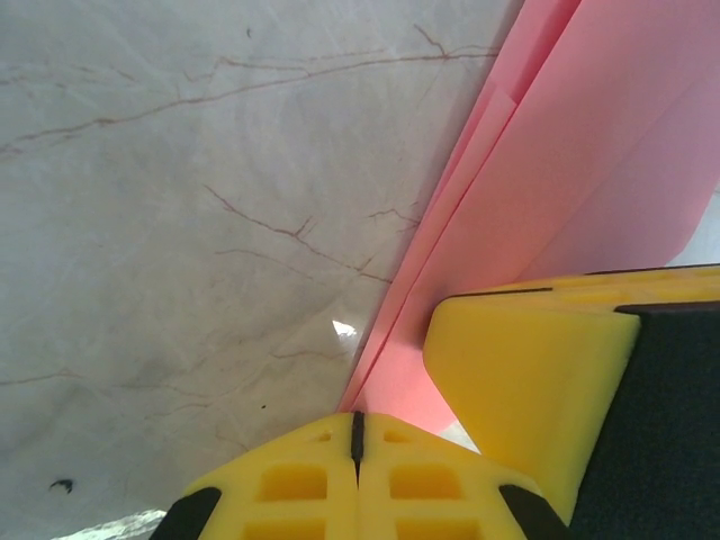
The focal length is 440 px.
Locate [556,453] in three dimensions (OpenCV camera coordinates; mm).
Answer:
(29, 26, 62)

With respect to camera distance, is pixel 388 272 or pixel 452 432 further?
pixel 452 432

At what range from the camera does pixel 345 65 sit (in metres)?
0.067

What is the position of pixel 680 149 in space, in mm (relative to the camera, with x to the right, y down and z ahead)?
(87, -33, 117)

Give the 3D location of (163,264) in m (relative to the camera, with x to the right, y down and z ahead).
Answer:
(-0.028, -0.001, 0.064)

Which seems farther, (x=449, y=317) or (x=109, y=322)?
(x=449, y=317)

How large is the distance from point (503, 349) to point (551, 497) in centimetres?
2.2

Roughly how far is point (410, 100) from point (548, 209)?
45mm

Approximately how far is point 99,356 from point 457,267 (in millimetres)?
66

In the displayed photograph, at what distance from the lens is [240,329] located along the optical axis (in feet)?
0.240

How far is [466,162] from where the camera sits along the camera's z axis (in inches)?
3.33

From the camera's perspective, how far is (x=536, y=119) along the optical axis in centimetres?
8.9

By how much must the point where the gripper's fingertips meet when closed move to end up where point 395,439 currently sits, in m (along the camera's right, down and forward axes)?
(0.007, -0.005, -0.014)

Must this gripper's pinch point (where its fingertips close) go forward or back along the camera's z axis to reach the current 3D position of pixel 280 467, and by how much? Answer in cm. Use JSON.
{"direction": "back", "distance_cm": 2.2}

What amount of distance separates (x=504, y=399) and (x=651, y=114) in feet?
0.275

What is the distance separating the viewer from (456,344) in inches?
3.26

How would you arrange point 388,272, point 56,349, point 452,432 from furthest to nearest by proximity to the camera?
point 452,432 > point 388,272 > point 56,349

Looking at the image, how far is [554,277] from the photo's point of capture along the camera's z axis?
105 millimetres

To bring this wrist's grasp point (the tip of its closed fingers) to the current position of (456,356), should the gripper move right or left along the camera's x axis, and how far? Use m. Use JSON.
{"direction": "right", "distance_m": 0.018}

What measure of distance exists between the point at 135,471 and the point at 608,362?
2.92 inches

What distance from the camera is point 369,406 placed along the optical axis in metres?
0.094

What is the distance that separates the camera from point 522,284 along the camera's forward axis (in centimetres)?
9.8

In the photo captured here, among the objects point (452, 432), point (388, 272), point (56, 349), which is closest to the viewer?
point (56, 349)

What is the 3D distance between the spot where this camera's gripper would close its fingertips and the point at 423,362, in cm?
2.1

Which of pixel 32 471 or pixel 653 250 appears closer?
pixel 32 471

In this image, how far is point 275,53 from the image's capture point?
6.2cm
